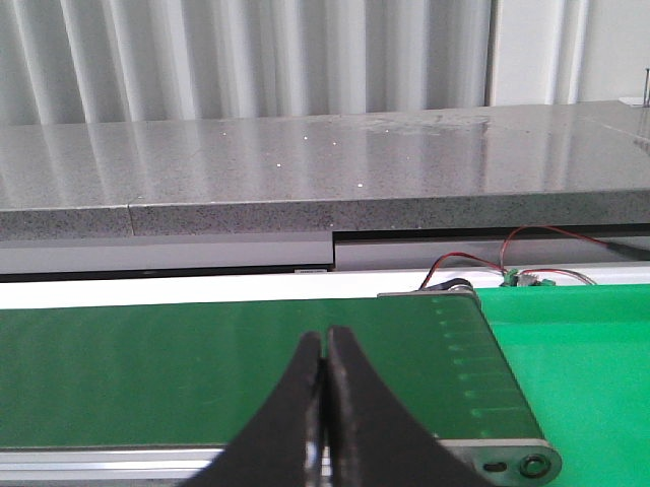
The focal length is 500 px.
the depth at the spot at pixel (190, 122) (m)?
Close to 1.05m.
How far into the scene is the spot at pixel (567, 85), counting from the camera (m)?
The depth is 1.00m.
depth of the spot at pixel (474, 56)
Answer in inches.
Looks like 39in.
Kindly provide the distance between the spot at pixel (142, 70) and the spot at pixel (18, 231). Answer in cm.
Approximately 55cm.
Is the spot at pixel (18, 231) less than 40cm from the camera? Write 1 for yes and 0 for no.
0
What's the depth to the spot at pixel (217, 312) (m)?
About 0.39m.
